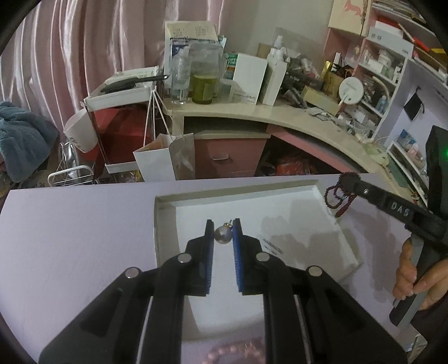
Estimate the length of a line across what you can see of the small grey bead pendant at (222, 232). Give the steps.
Real span ≈ 1.4 cm
Opposite edges: (222, 225), (224, 244)
Span in the image = √((224 - 222)² + (244 - 225)²) = 19 px
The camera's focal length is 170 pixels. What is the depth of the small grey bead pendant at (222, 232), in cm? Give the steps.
Depth = focal length × real span / span in the image = 170 × 1.4 / 19 = 12.5 cm
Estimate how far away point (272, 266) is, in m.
0.066
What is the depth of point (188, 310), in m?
0.155
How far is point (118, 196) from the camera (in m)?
0.242
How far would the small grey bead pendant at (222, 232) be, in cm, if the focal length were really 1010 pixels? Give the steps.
Depth = focal length × real span / span in the image = 1010 × 1.4 / 19 = 74.4 cm
